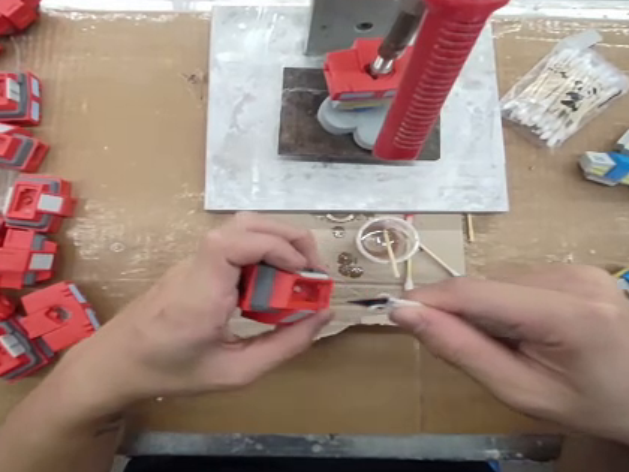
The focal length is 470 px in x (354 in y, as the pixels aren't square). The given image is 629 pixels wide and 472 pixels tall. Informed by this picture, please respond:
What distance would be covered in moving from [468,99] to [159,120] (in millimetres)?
215

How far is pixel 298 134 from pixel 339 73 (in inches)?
2.46

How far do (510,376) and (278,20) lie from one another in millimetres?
314

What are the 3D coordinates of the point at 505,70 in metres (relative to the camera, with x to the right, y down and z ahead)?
(0.138, -0.160, 0.344)

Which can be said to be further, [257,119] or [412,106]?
[257,119]

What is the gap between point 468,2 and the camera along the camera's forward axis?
5.07 inches

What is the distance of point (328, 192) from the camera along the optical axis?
30.7cm

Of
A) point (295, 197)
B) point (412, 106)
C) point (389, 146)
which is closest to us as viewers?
point (412, 106)

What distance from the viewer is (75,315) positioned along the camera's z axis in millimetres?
282

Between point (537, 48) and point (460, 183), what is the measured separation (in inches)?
6.14

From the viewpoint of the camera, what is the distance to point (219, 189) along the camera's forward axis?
30.1cm

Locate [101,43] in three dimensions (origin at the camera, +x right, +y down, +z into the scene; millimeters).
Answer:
(-156, -186, 316)

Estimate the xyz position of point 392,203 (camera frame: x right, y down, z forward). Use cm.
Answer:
(5.0, -2.9, 31.2)

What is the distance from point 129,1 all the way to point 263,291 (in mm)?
317

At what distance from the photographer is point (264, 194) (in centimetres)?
30.3

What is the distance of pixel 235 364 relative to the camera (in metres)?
0.207

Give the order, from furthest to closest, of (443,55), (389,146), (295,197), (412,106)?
(295,197), (389,146), (412,106), (443,55)

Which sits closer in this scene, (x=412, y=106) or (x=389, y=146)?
(x=412, y=106)

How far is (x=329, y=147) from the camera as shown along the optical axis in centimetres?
28.5

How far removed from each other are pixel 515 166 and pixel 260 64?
203 mm

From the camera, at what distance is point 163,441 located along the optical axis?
1.025ft

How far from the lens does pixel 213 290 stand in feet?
0.580
